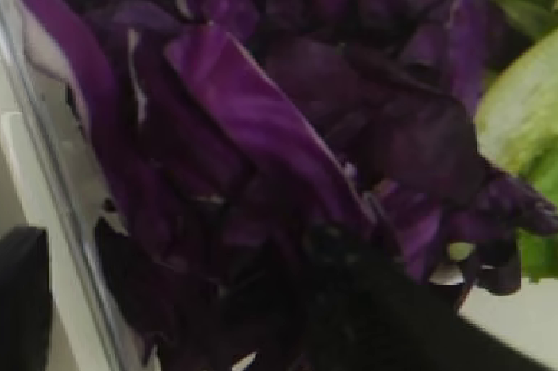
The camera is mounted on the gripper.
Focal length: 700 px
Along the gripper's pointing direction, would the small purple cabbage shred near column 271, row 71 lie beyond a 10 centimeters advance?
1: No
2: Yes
1
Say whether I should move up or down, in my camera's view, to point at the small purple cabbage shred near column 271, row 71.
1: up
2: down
1
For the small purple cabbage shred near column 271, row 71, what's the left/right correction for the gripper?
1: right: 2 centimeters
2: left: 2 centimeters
1
